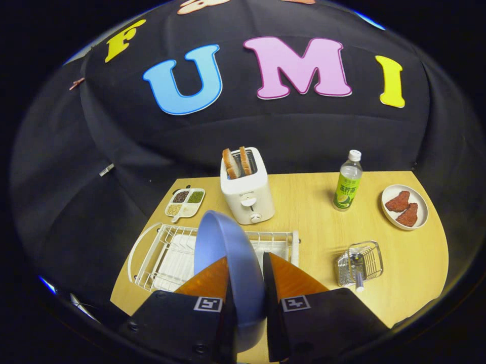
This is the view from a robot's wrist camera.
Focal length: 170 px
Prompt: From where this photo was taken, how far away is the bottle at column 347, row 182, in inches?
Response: Approximately 14.2 in

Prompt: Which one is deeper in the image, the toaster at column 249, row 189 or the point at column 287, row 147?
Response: The point at column 287, row 147

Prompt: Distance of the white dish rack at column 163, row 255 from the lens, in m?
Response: Approximately 0.421 m

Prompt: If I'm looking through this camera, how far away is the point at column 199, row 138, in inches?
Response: Approximately 25.1 in

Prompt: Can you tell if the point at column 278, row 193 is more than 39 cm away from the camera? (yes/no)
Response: Yes

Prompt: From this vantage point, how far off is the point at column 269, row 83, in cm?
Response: Approximately 45.7 cm

